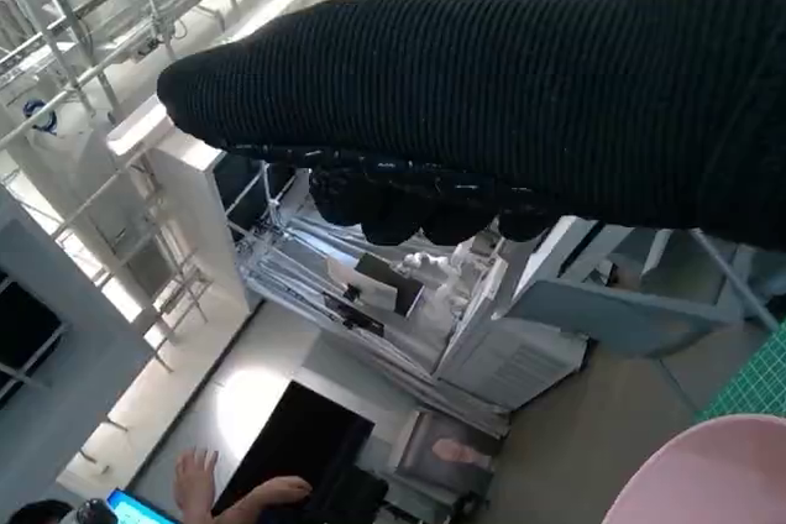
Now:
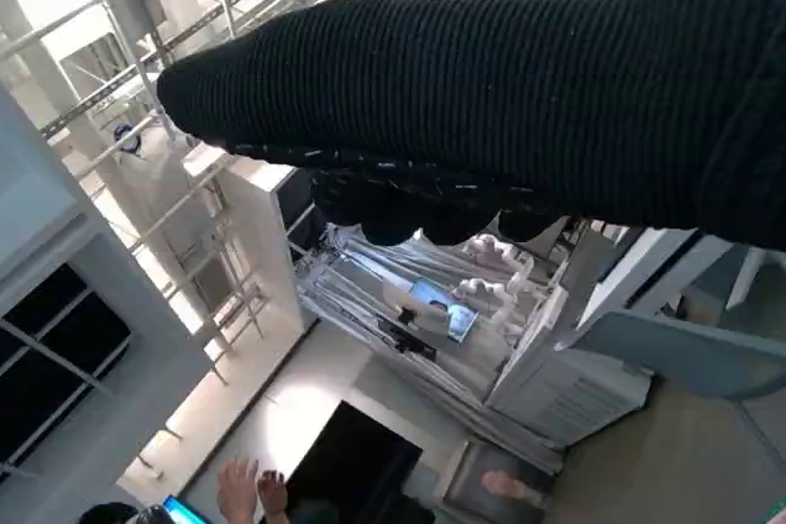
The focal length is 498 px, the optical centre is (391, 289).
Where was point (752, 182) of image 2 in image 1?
on the gripper
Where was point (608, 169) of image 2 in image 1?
on the gripper
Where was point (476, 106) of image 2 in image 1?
on the gripper
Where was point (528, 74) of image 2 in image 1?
on the gripper
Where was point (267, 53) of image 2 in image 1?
on the gripper
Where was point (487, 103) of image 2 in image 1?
on the gripper
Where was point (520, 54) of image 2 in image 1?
on the gripper
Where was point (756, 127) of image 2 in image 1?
on the gripper
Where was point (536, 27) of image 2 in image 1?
on the gripper
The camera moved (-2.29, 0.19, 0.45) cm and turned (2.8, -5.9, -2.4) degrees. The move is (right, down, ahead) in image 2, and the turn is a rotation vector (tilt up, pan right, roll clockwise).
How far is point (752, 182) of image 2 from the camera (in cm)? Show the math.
Match in image 1: it moves with the camera, so can't triangulate
Depth by eye ≈ 5.5 cm
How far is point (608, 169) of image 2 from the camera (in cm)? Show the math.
Match in image 1: it moves with the camera, so can't triangulate
Depth by eye ≈ 6.2 cm
